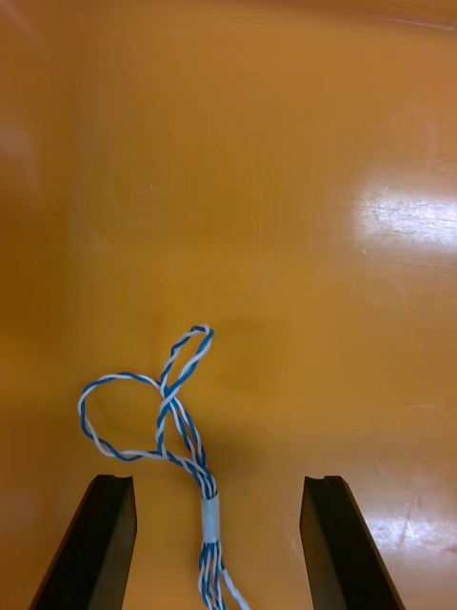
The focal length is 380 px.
- the surface at 228,82 → the surface at 99,451 length: 12.6 cm.
- depth of the surface at 99,451: 12.9 cm.
- sensor-to-surface at 186,461 distance: 13.0 cm.
- range the surface at 186,461 to the surface at 68,309: 6.5 cm.
